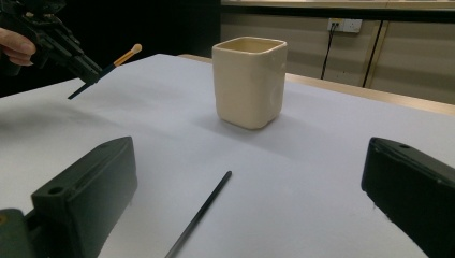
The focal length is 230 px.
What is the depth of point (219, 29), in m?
1.463
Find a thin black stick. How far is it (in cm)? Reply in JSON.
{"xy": [197, 216], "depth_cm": 21.3}
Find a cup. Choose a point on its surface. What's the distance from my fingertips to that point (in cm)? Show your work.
Where the fingertips would meet: at (245, 141), depth ≈ 11.2 cm
Cup: at (248, 57), depth ≈ 27.4 cm
Forward = object depth - fingertip depth = 27.4 - 11.2 = 16.2 cm
Right of the fingertips ≈ 1.6 cm
Down from the fingertips ≈ -9.0 cm
Distance = √(forward² + right² + down²) = √(16.2² + 1.6² + (-9.0)²) = 18.6 cm
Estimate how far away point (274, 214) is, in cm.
21.4
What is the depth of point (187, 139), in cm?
32.3
